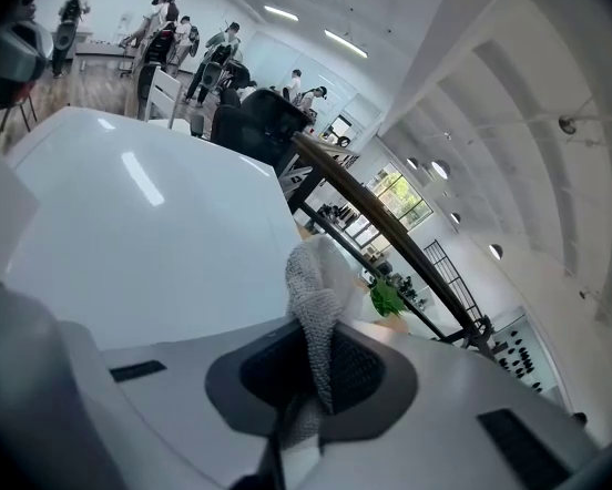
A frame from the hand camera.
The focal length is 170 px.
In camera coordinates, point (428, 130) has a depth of 354.8cm.
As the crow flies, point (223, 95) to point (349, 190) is 138.9cm.
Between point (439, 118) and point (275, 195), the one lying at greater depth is point (439, 118).
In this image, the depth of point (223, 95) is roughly 103.1cm.
